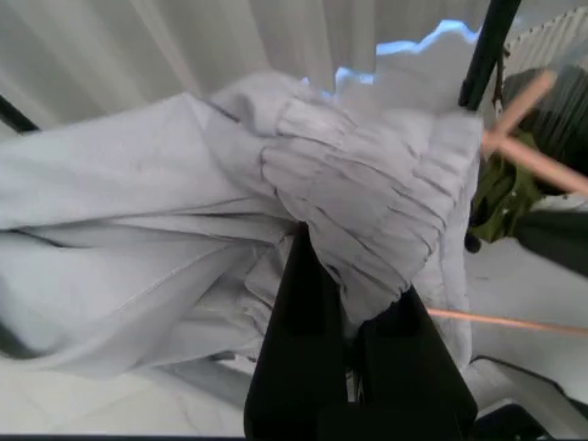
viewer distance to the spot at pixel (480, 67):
742 millimetres
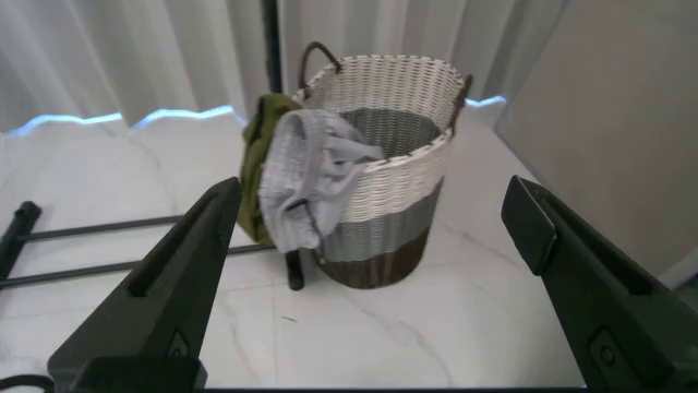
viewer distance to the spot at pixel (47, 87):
1261 millimetres
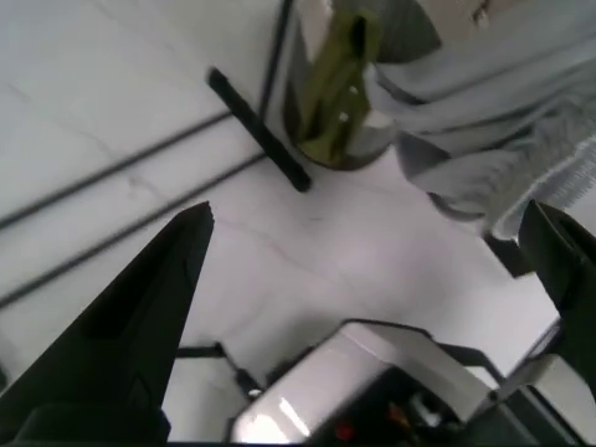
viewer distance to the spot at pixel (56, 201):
893 millimetres
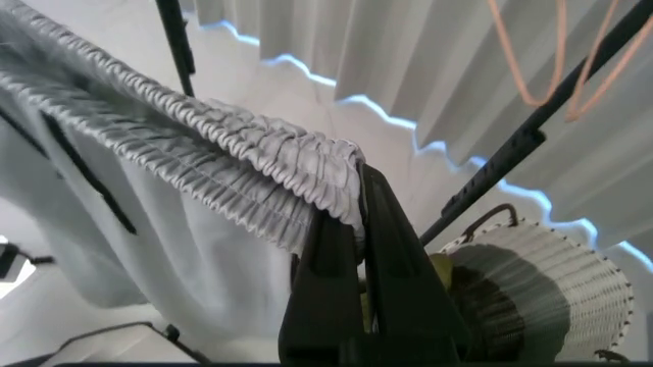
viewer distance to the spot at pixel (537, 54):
929 millimetres
